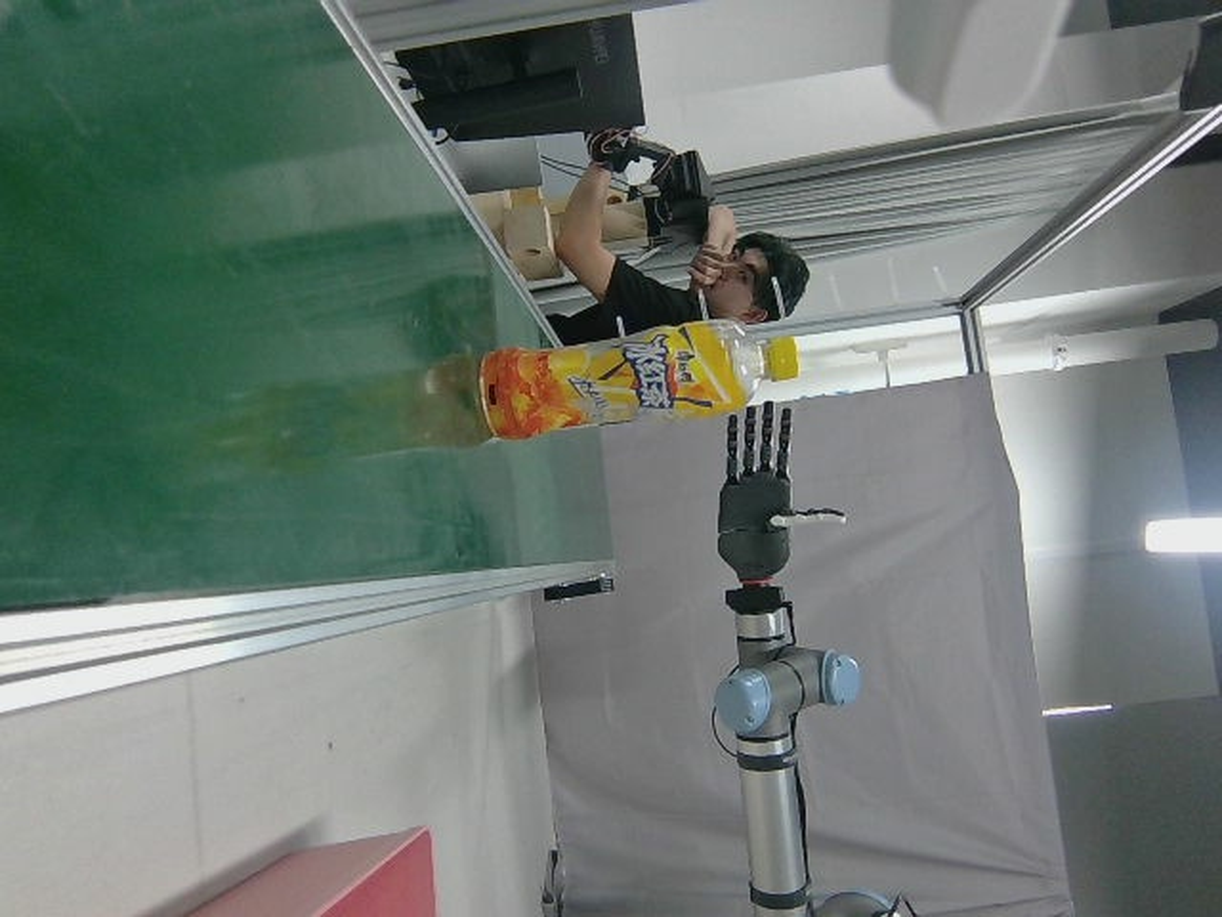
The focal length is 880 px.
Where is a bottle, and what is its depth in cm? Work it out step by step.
Position in the image: (697, 367)
Endpoints: (634, 334), (644, 416)
Size in the image = sqrt((644 - 634)^2 + (416 - 334)^2) = 83 px
Actual size ≈ 5.7 cm
Distance = focal length * actual size / size in the image = 880 * 5.7 / 83 = 60.4 cm
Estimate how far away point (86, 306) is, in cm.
19.5
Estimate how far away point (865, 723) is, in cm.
162.1
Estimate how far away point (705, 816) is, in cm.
161.8
